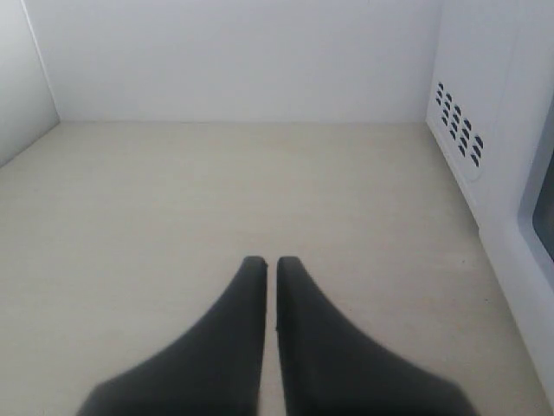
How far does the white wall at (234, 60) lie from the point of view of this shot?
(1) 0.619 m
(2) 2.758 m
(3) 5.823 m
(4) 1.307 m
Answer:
(1) 0.619 m
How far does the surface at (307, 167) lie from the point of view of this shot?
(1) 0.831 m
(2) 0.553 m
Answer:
(2) 0.553 m
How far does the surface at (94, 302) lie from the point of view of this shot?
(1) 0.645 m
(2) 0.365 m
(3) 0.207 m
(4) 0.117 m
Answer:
(2) 0.365 m
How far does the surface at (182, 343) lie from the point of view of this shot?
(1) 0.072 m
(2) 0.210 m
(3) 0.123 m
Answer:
(1) 0.072 m
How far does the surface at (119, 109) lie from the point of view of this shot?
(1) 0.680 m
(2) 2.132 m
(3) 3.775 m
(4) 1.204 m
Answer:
(1) 0.680 m
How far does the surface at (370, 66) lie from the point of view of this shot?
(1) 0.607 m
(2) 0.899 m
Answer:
(1) 0.607 m
